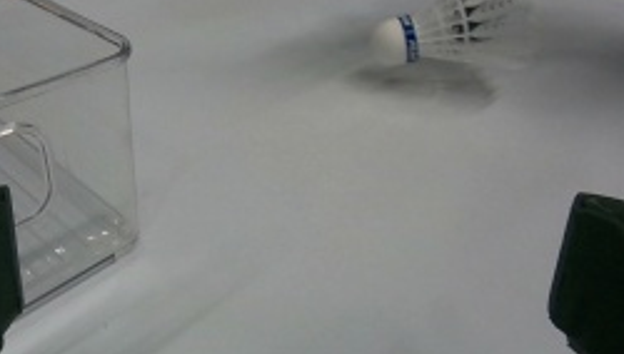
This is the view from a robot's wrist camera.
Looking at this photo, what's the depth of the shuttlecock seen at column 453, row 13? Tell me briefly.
Roughly 29.8 centimeters.
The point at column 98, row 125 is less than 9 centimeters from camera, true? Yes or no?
no
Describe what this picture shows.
A white shuttlecock with a blue band lies on a pale surface near a clear plastic container, with two dark gripper fingers at the edges.
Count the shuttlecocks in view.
One shuttlecock
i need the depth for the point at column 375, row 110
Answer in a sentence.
It's 29.9 centimeters away.
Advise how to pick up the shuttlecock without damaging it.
Grip it gently by the rounded base rather than squeezing the delicate skirt.
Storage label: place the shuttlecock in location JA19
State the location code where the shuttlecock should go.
JA19
